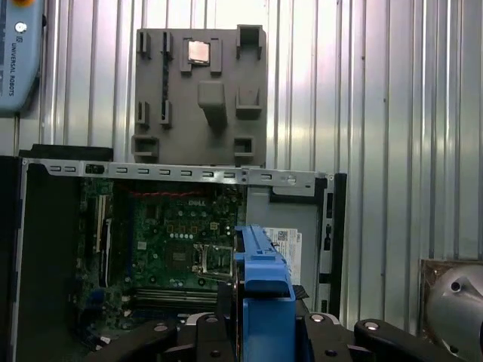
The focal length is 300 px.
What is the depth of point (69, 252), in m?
0.428
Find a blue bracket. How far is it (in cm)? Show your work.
Location: (269, 299)
Opposite edges: (245, 296), (294, 291)
Apparent span = sqrt((294 - 245)^2 + (296 - 291)^2) = 49 px
Real span ≈ 2.0 cm
Depth = focal length * real span / apparent span = 300 * 2.0 / 49 = 12.2 cm
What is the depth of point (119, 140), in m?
0.482
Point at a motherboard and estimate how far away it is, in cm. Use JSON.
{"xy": [155, 250], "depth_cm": 45.8}
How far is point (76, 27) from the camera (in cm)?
48.4
